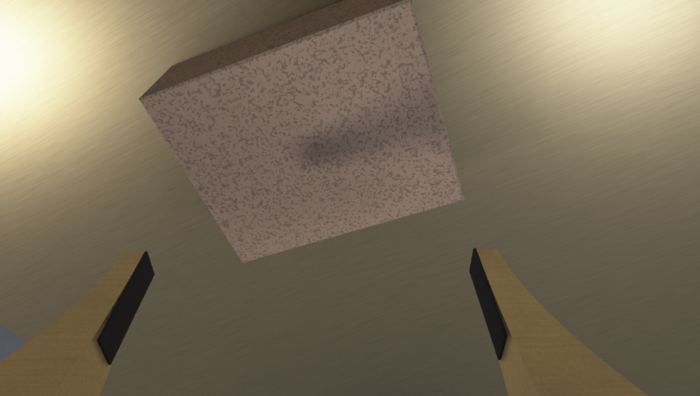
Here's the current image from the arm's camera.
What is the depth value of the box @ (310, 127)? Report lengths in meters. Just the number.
0.156

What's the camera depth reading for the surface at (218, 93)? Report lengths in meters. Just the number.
0.149

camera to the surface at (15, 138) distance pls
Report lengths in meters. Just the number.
0.197

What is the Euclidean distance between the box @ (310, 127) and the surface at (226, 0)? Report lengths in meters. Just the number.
0.058

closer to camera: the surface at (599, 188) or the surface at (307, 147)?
surface at (307, 147)

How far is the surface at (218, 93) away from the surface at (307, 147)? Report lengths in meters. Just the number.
0.033

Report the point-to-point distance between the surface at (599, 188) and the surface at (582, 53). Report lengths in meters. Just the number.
0.065

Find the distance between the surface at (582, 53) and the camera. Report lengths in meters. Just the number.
0.178

